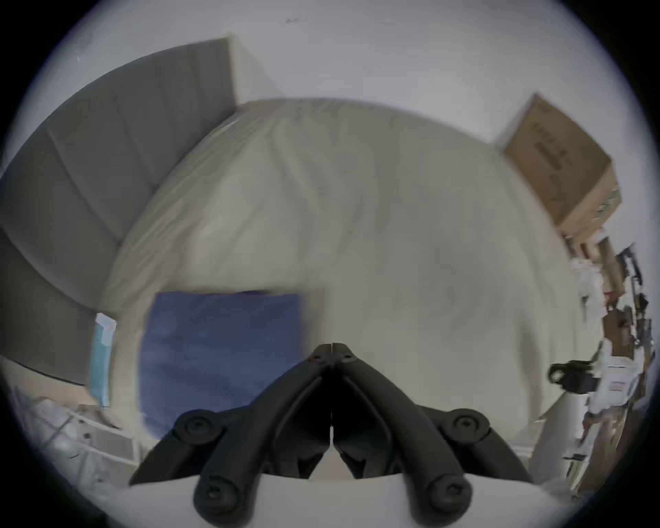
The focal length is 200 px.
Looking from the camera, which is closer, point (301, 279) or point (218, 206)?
point (301, 279)

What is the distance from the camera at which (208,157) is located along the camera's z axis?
1.294 feet

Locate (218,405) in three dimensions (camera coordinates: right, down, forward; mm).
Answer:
(-131, 166, 167)

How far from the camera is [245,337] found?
0.714ft

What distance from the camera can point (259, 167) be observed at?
0.380 m

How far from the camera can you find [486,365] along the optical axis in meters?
0.227

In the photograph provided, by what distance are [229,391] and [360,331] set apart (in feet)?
0.593

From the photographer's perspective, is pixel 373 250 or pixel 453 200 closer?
pixel 373 250

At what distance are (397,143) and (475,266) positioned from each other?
43.6 centimetres

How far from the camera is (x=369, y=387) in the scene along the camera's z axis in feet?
0.207

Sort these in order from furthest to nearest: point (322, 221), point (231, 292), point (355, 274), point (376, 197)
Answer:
point (376, 197) > point (322, 221) > point (355, 274) > point (231, 292)

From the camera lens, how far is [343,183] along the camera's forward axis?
1.235 feet

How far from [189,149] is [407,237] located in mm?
651

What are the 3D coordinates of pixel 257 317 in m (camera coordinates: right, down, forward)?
(-0.093, 0.067, 0.232)

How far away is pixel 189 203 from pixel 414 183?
497 mm

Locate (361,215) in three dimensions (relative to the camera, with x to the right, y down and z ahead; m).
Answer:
(0.055, -0.089, 0.338)

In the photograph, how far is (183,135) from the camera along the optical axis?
0.391m

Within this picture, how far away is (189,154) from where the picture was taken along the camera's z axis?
1.335 ft

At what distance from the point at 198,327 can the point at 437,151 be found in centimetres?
81.2

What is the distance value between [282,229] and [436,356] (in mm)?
305

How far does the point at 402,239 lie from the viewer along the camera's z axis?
1.062 ft

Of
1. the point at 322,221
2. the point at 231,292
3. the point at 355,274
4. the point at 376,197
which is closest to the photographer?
the point at 231,292

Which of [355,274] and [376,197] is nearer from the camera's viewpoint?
[355,274]
